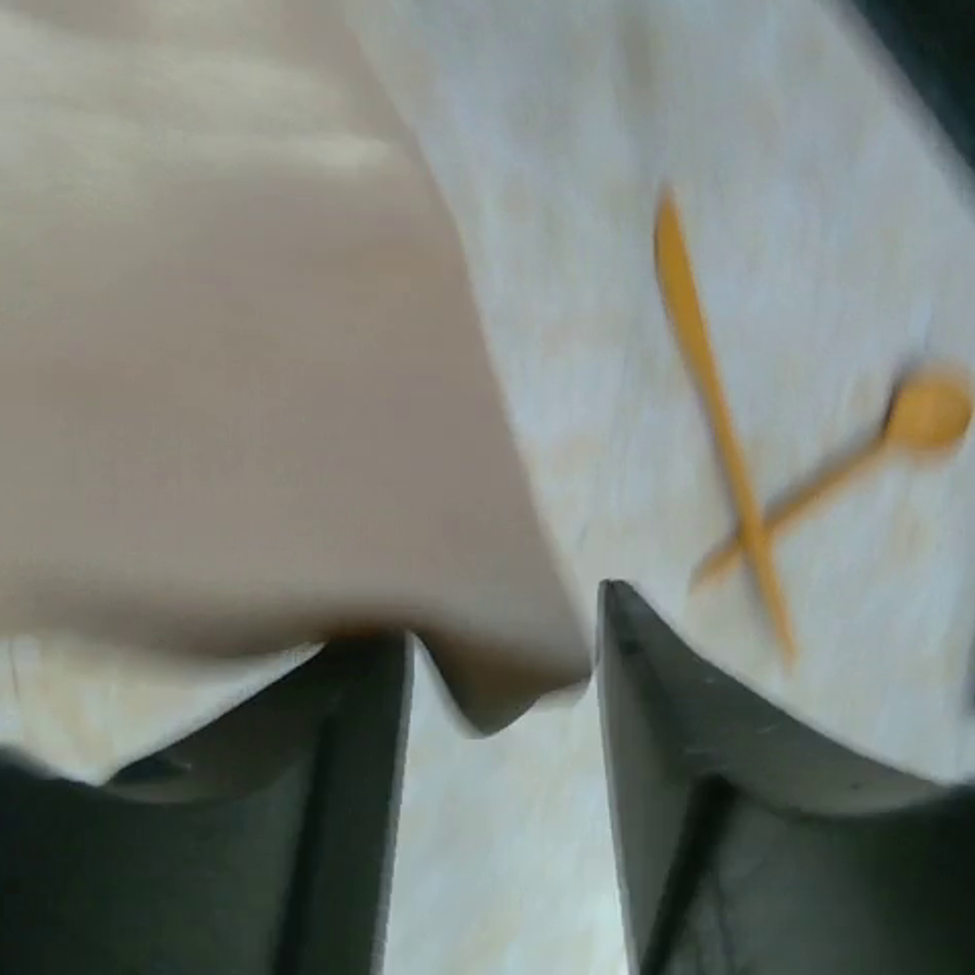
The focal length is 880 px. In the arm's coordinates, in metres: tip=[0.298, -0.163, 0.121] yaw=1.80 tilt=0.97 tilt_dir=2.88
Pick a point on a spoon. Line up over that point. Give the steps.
Spoon: pixel (931, 407)
Spot straight below the gripper: (285, 540)
Error right in the picture ≈ 0.297 m
Error up in the picture ≈ 0.043 m
Picture right, in the arm's axes = (cos(yaw), sin(yaw)) = (cos(1.80), sin(1.80)) = (-0.227, 0.974)
Picture up, in the arm's axes = (-sin(yaw), cos(yaw)) = (-0.974, -0.227)
Move = error right * picture right + error up * picture up = 0.297 * (-0.227, 0.974) + 0.043 * (-0.974, -0.227) = (-0.109, 0.280) m
Target = tip + move = (0.298, -0.163) + (-0.109, 0.280) = (0.189, 0.117) m
Length of the move = sqrt((-0.109)^2 + 0.280^2) = 0.300 m
Lined up already (within 0.02 m)? 0.300 >= 0.02, so no
